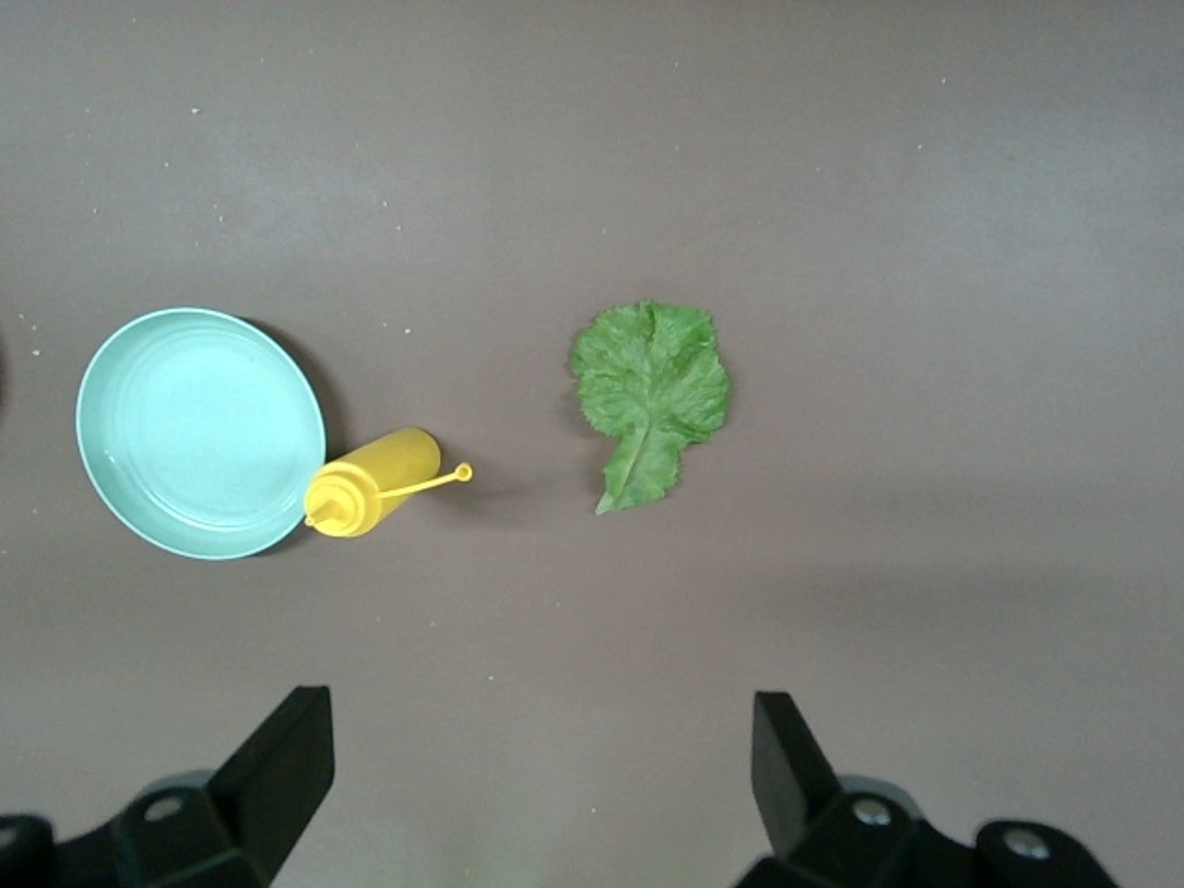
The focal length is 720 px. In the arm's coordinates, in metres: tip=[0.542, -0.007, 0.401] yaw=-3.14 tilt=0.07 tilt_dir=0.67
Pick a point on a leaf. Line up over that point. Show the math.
Leaf: pixel (655, 387)
Going straight down, the gripper lands at: (608, 440)
Gap right in the picture ≈ 0.036 m
Gap up in the picture ≈ 0.042 m
Picture right, in the arm's axes = (cos(yaw), sin(yaw)) = (cos(-3.14), sin(-3.14)) = (-1.000, -0.002)
Picture up, in the arm's axes = (-sin(yaw), cos(yaw)) = (0.002, -1.000)
Move = gap right * picture right + gap up * picture up = 0.036 * (-1.000, -0.002) + 0.042 * (0.002, -1.000) = (-0.036, -0.042) m
New position = tip + move = (0.542, -0.007) + (-0.036, -0.042) = (0.506, -0.049) m
Length of the move = sqrt((-0.036)^2 + (-0.042)^2) = 0.055 m
Lined up to begin with (within 0.02 m)? 0.055 >= 0.02, so no
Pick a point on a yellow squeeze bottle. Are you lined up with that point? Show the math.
Yellow squeeze bottle: pixel (363, 485)
Going straight down, the gripper lands at: (608, 440)
Gap right in the picture ≈ -0.144 m
Gap up in the picture ≈ -0.006 m
Picture right, in the arm's axes = (cos(yaw), sin(yaw)) = (cos(-3.14), sin(-3.14)) = (-1.000, -0.002)
Picture up, in the arm's axes = (-sin(yaw), cos(yaw)) = (0.002, -1.000)
Move = gap right * picture right + gap up * picture up = -0.144 * (-1.000, -0.002) + (-0.006) * (0.002, -1.000) = (0.144, 0.006) m
New position = tip + move = (0.542, -0.007) + (0.144, 0.006) = (0.686, -0.001) m
Length of the move = sqrt(0.144^2 + 0.006^2) = 0.144 m
Lined up (within 0.02 m)? 0.144 >= 0.02, so no
